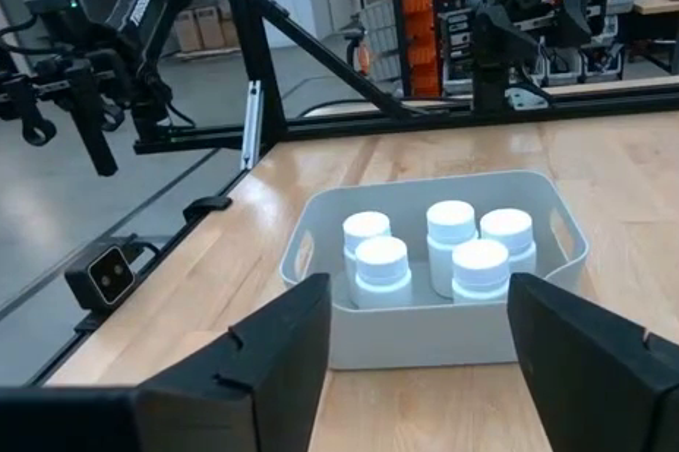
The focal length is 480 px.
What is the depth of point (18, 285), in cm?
221.3
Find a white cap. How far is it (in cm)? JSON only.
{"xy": [449, 215], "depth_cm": 35.3}
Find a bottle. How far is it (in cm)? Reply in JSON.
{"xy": [479, 258], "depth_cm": 29.8}
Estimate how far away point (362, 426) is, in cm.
28.8
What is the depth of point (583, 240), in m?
0.30
